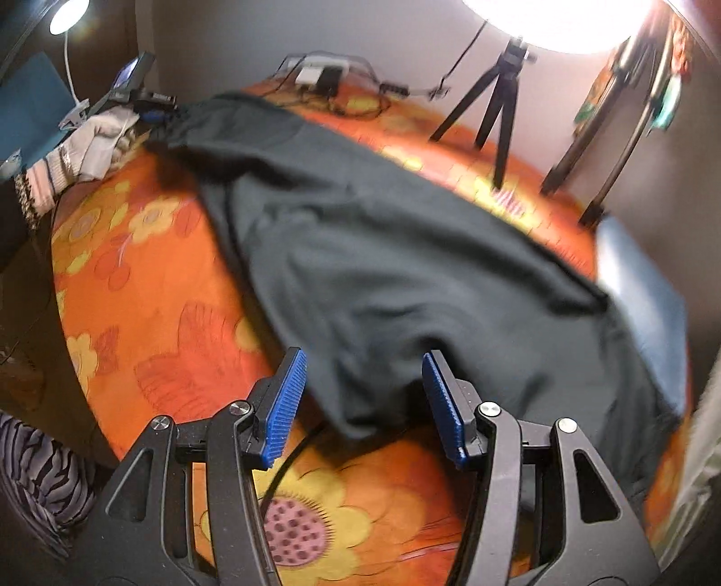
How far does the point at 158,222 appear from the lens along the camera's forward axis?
0.225m

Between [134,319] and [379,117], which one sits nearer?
[134,319]

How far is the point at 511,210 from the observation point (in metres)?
0.303

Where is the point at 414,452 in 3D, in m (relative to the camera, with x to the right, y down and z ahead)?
(0.034, 0.105, 0.153)

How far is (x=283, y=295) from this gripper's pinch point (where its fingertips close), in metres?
0.083

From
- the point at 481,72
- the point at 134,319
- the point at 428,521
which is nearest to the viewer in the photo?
the point at 428,521

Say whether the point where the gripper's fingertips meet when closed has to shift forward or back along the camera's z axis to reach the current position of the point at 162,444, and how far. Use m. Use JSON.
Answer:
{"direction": "back", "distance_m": 0.075}

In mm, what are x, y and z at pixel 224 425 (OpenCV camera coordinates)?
(-39, 40, 66)

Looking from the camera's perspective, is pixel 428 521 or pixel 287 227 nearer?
pixel 428 521

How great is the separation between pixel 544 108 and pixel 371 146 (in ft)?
1.014

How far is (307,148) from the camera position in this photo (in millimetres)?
283

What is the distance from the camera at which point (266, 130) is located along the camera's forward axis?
0.303 m

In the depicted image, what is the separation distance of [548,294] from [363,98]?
1.488 feet

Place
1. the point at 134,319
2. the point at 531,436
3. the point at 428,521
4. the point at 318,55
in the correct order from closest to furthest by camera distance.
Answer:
the point at 531,436 < the point at 428,521 < the point at 134,319 < the point at 318,55

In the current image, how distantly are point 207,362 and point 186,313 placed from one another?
45 mm

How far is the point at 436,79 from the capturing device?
1.218ft

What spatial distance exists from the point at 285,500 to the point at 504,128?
42.2 cm

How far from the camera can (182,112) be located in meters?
0.326

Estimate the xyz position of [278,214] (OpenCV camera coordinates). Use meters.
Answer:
(-0.070, -0.062, 0.225)

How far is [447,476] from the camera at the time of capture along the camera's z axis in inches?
5.72

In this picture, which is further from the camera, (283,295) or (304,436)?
(283,295)

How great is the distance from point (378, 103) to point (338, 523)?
0.564 meters

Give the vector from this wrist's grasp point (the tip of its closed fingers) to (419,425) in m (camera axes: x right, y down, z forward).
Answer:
(0.037, 0.053, 0.033)

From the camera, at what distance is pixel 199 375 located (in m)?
0.160

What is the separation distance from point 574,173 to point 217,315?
1.813 ft

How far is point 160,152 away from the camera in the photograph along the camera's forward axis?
0.950 ft

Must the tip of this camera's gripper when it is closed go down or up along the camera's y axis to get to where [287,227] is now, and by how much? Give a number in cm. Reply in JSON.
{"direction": "up", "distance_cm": 8.5}
